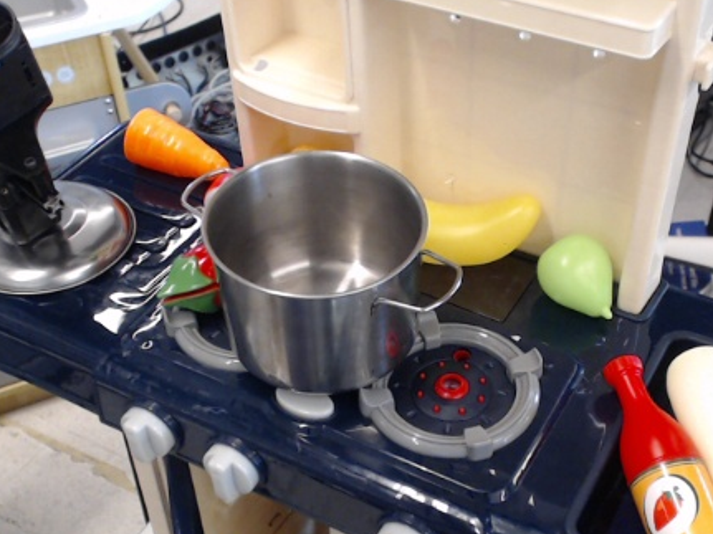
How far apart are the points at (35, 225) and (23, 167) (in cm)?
6.2
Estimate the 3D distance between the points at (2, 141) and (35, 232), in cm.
6.0
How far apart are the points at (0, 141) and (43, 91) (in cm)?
3.3
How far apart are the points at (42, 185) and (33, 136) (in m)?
0.024
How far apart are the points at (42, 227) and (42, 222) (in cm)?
0.3
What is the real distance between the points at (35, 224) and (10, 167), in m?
0.059
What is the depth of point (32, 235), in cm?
51.3
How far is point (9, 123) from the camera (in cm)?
47.2
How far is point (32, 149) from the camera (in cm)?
46.1
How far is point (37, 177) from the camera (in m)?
0.459
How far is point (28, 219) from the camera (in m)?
0.505
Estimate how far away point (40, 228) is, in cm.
51.4
